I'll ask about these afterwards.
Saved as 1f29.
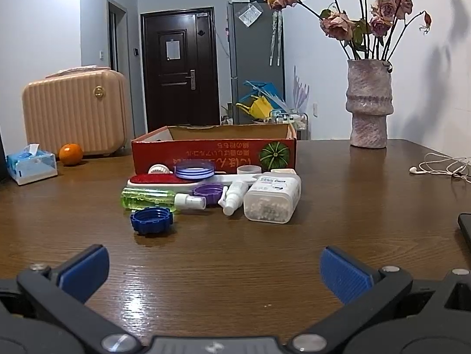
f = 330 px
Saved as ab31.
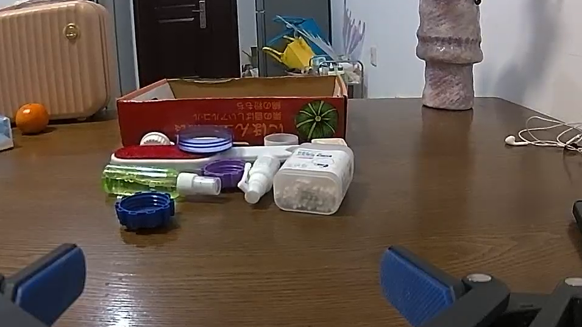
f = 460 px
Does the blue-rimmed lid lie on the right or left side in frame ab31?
Left.

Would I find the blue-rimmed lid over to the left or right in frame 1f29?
Left.

